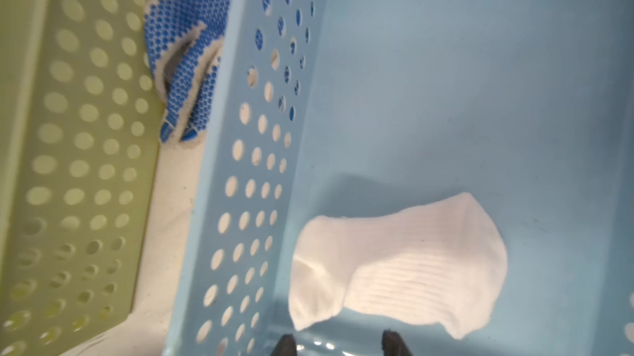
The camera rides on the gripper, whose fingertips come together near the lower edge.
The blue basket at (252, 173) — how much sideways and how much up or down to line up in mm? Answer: Left 42 mm and up 42 mm.
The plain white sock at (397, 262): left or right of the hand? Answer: Right.
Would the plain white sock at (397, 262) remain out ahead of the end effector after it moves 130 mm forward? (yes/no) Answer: No.
